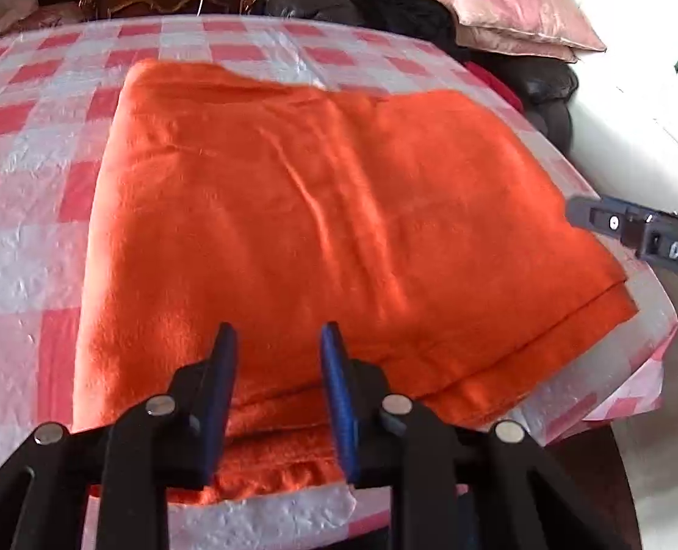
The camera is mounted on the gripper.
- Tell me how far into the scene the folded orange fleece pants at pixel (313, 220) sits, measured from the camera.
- The camera is separated from the folded orange fleece pants at pixel (313, 220) by 17.1 centimetres.
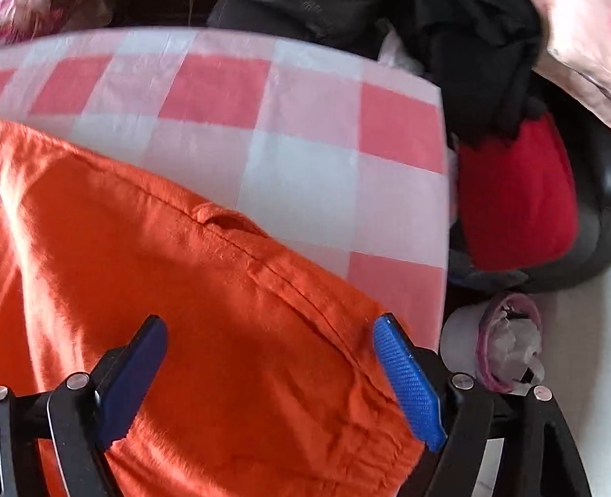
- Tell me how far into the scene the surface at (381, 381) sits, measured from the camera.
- The camera is separated from the surface at (381, 381) by 11.5 centimetres.
